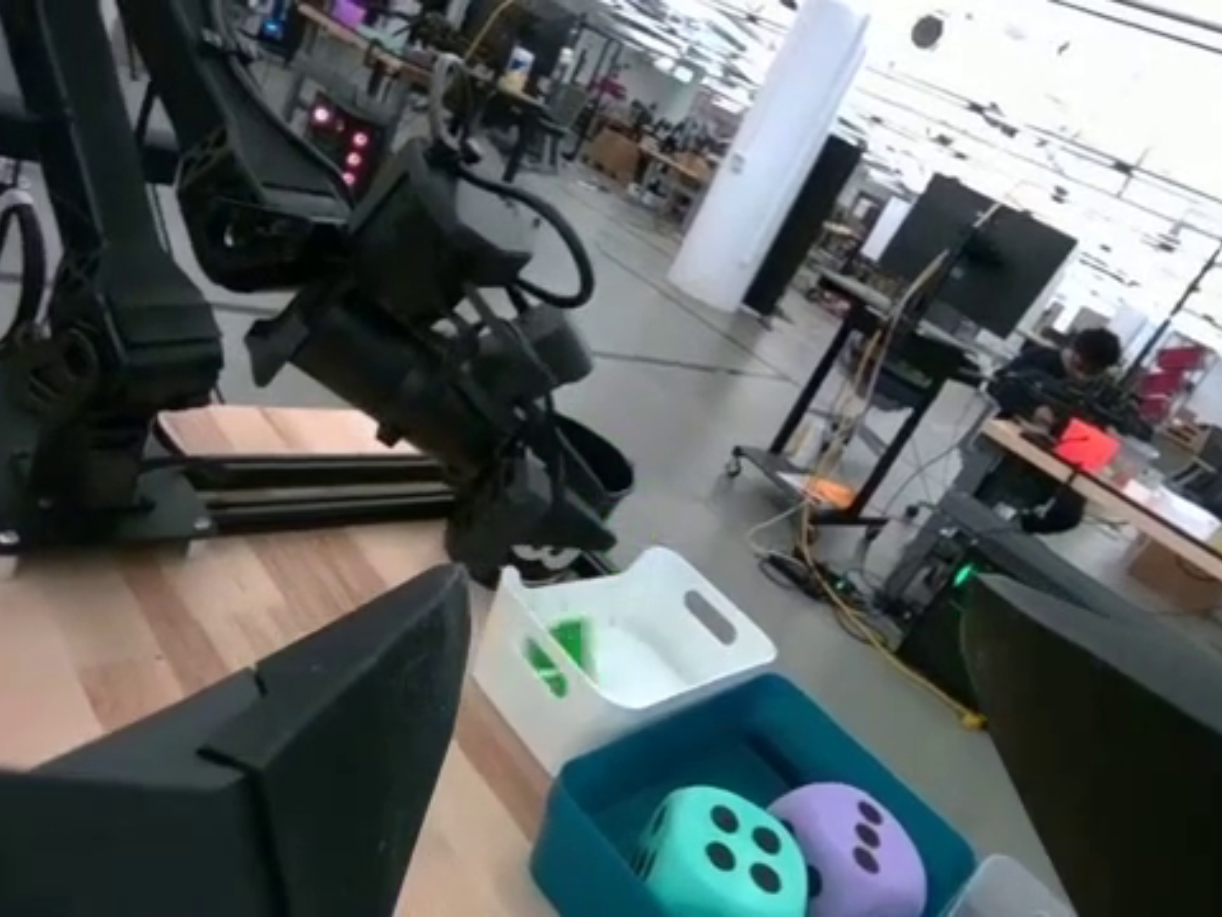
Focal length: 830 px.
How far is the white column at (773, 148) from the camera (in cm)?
555.8
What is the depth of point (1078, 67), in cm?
511.2
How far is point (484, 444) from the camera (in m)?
0.446
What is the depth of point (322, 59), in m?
5.343
